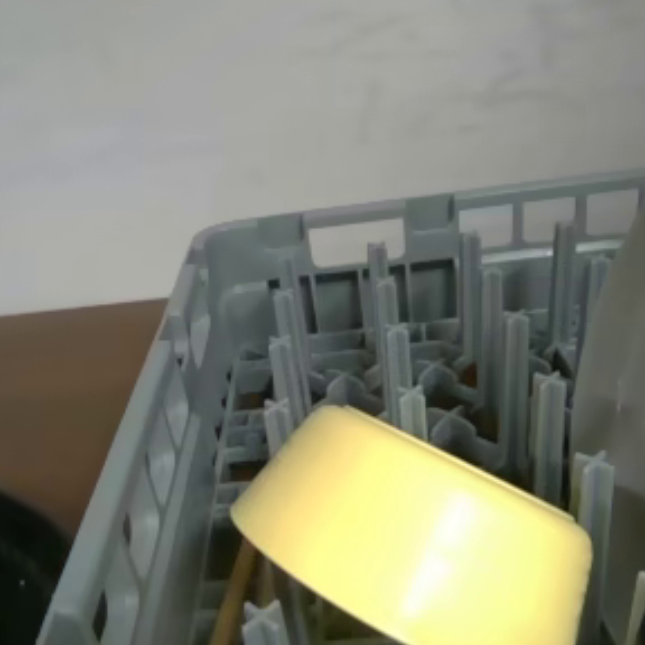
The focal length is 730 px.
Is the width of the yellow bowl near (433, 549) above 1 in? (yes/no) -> Yes
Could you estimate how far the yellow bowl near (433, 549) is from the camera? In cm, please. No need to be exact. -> 19 cm or so.
